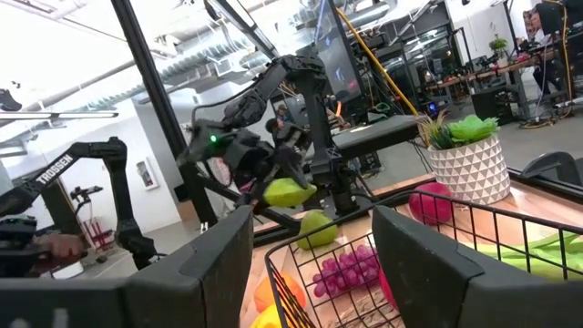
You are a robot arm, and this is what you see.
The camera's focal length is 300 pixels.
Need the closer of the spot at pixel 573,71 and the spot at pixel 420,72 to the camera. Answer: the spot at pixel 573,71
Please report the distance between the lens and the spot at pixel 415,47. Answer: 4.84 m
which one is more distant the spot at pixel 233,312 or the spot at pixel 534,105 Answer: the spot at pixel 534,105
the spot at pixel 86,131 further than 6 m from cam
True or false? Answer: false
